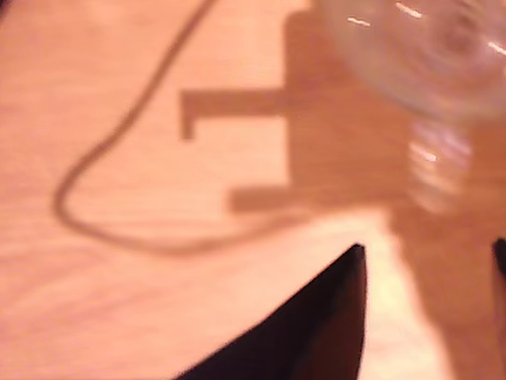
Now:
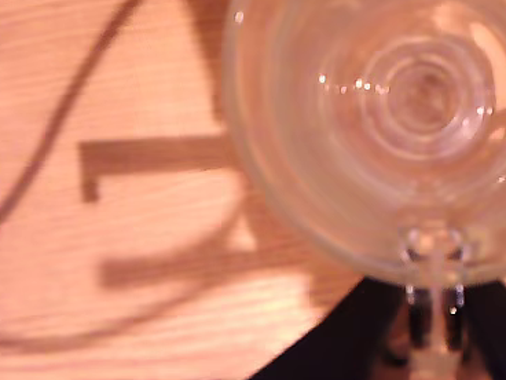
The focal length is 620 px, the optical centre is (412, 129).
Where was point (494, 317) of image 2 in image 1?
on the gripper
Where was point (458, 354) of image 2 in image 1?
on the gripper
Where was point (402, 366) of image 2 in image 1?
on the gripper
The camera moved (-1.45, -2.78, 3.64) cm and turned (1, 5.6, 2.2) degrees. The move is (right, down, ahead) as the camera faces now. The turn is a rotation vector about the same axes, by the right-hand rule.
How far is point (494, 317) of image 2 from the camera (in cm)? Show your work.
In image 1: it moves with the camera, so can't triangulate
Depth by eye ≈ 9.6 cm
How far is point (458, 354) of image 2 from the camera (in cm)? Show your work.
In image 1: it moves with the camera, so can't triangulate
Depth by eye ≈ 10.7 cm
